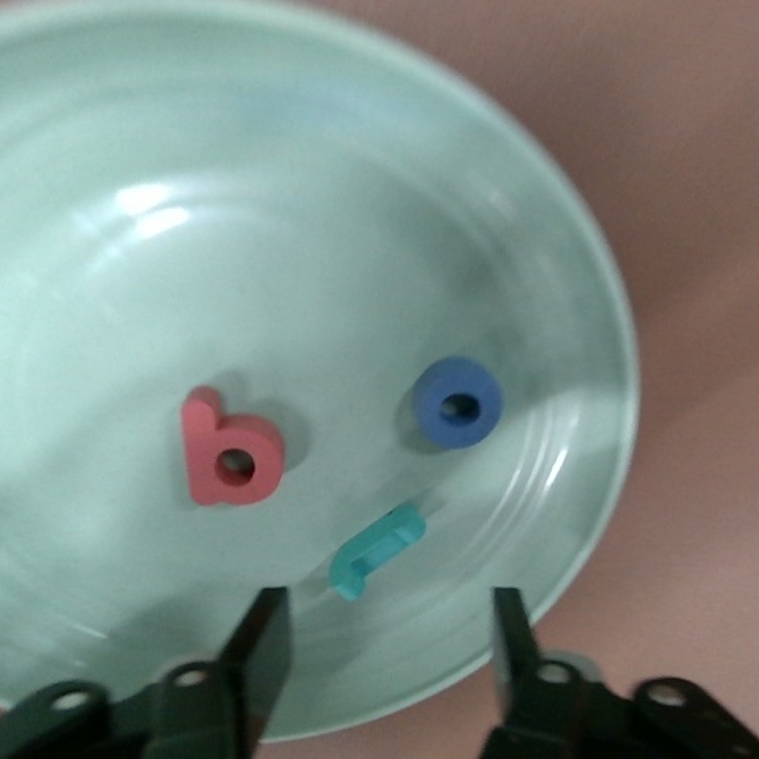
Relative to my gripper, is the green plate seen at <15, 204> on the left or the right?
Pretty sure it's left.

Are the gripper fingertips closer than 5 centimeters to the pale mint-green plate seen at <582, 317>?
No.

